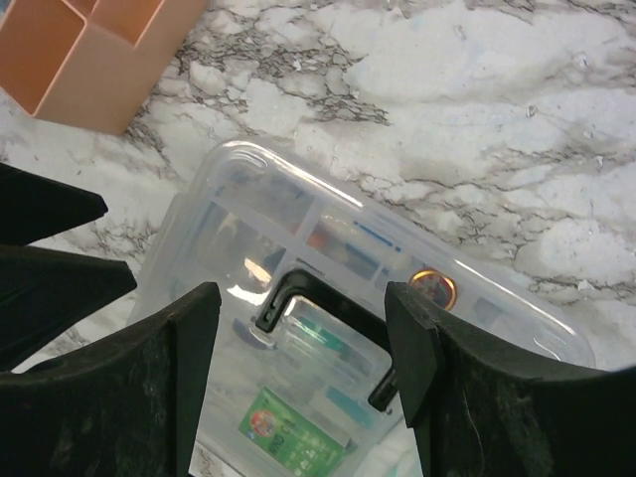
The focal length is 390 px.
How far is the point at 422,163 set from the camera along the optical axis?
0.30 m

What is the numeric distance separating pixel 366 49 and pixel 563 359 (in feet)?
0.83

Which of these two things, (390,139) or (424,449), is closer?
(424,449)

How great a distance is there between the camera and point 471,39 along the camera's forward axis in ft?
0.94

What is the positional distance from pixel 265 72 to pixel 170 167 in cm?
12.2

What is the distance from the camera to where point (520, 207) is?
0.952 feet

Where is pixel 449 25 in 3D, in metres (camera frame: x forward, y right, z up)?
(0.291, 0.097, 0.161)

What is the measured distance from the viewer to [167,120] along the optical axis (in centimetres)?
35.5

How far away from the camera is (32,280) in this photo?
5.81 inches

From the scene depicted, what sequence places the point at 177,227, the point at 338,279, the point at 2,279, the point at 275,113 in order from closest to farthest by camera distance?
1. the point at 2,279
2. the point at 338,279
3. the point at 177,227
4. the point at 275,113

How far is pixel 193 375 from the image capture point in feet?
0.38

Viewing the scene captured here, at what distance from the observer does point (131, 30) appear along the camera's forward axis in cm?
31.5

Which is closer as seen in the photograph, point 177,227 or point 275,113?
point 177,227

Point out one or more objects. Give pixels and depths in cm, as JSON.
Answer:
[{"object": "handle", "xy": [328, 298], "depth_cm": 19.5}]

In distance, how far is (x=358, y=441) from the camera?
20.5 cm

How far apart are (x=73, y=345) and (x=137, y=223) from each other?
0.511 feet

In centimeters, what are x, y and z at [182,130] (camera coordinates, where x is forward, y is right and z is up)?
(35.2, -12.4, 9.9)

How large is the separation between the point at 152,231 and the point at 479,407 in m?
0.36
